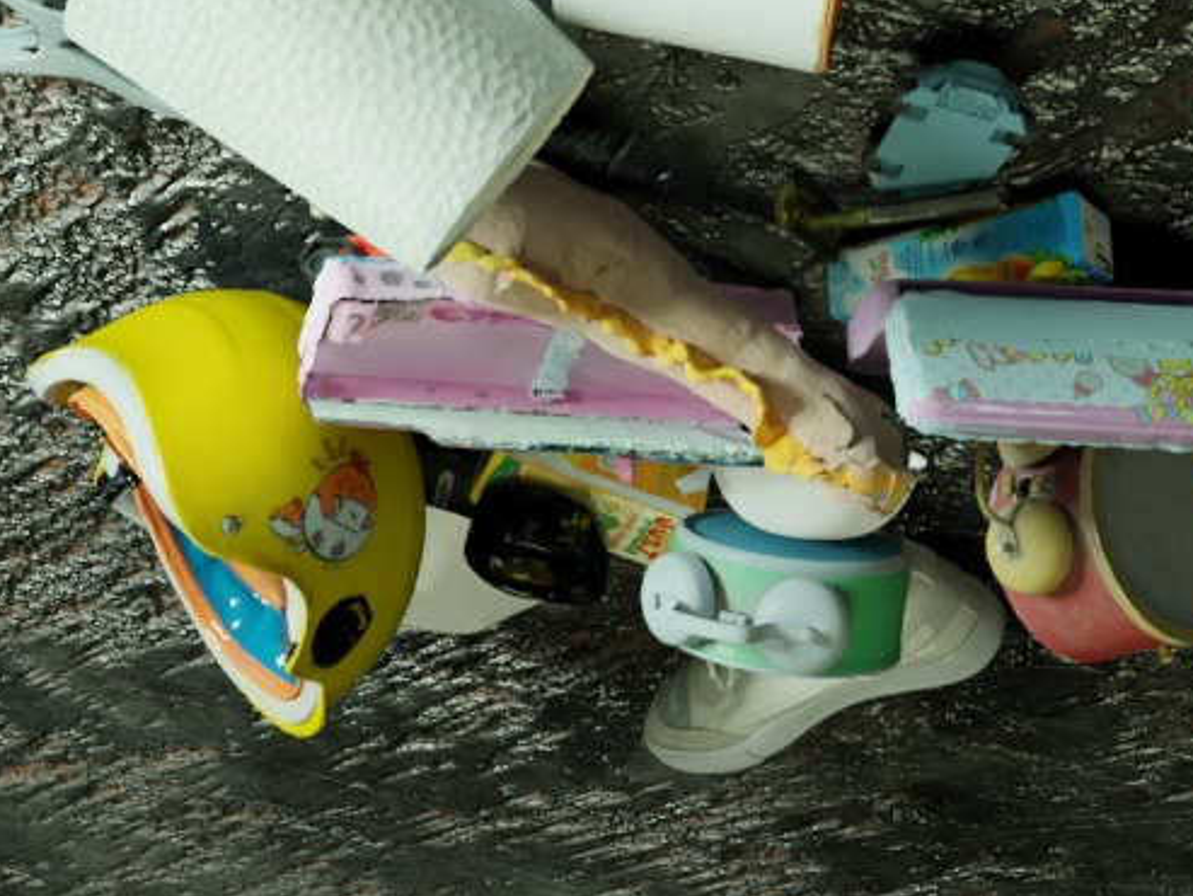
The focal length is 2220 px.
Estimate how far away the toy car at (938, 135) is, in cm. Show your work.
Endpoints: (878, 139), (1025, 138)
True size ≈ 6.2 cm
Size in pixels = √((1025 - 878)² + (139 - 138)²) = 147 px
Distance = focal length · true size / size in pixels = 2220 · 6.2 / 147 = 93.6 cm
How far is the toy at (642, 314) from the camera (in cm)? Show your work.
Endpoints: (463, 232), (910, 473)
True size ≈ 21.7 cm
Size in pixels = √((910 - 463)² + (473 - 232)²) = 508 px
Distance = focal length · true size / size in pixels = 2220 · 21.7 / 508 = 94.8 cm
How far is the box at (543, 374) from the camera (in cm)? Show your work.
Endpoints: (300, 352), (749, 438)
True size ≈ 21.2 cm
Size in pixels = √((749 - 300)² + (438 - 352)²) = 457 px
Distance = focal length · true size / size in pixels = 2220 · 21.2 / 457 = 103.0 cm
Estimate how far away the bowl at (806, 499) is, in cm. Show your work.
Endpoints: (711, 472), (896, 514)
True size ≈ 9.4 cm
Size in pixels = √((896 - 711)² + (514 - 472)²) = 190 px
Distance = focal length · true size / size in pixels = 2220 · 9.4 / 190 = 109.8 cm
